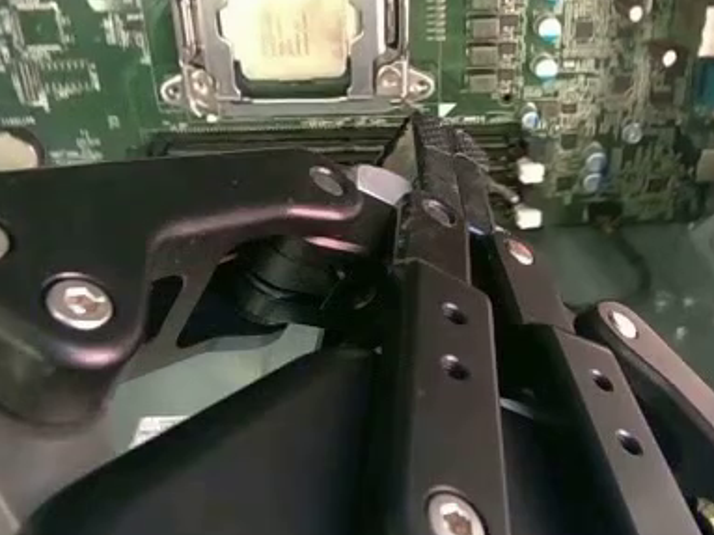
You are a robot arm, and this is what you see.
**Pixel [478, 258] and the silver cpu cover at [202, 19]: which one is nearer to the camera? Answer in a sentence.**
Comparing how far pixel [478, 258] and the silver cpu cover at [202, 19] are from the camera, the nearer is pixel [478, 258].

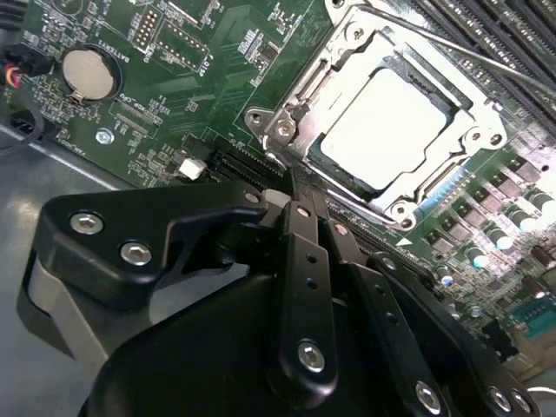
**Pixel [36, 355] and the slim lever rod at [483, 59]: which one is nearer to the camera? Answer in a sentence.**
Comparing how far pixel [36, 355] and the slim lever rod at [483, 59] are from the camera, the nearer is the slim lever rod at [483, 59].

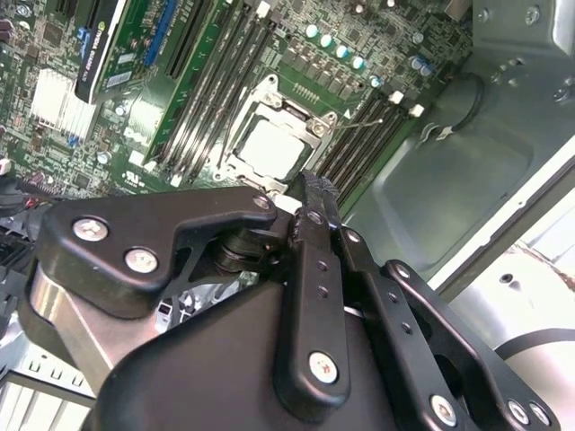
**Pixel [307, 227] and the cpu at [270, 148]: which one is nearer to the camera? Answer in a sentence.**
Comparing how far pixel [307, 227] and the cpu at [270, 148] are from the camera, the nearer is pixel [307, 227].

